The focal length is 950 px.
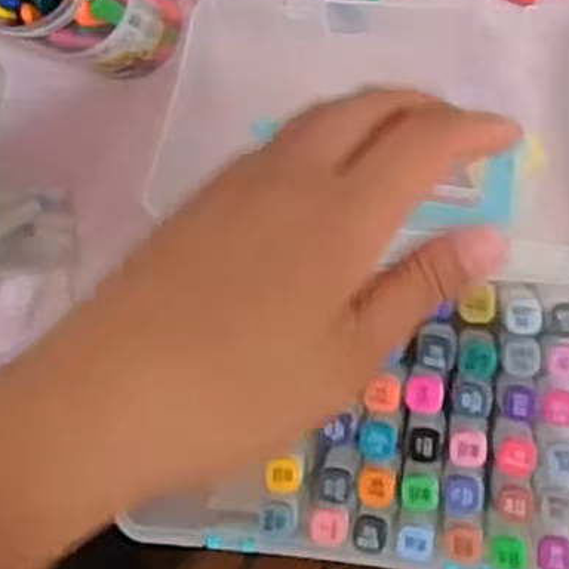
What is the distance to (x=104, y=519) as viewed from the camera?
25.3 centimetres

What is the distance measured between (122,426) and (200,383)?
0.022m

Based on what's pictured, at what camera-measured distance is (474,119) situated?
29.0 cm

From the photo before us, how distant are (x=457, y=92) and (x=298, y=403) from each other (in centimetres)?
27.5

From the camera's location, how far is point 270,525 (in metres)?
0.370

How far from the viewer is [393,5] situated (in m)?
0.496

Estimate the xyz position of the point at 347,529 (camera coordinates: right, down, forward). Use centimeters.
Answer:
(2.4, 9.0, 36.7)

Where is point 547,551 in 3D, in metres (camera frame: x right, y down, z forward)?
(0.095, 0.095, 0.350)

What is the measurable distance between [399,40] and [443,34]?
0.024m

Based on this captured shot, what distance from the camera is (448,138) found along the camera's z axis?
28.0 cm

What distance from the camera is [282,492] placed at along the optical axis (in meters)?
0.369

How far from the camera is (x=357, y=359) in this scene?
261mm

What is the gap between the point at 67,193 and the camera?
1.810ft

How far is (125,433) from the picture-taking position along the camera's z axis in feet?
0.814

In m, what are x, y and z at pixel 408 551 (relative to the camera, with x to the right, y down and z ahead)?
(0.046, 0.096, 0.359)
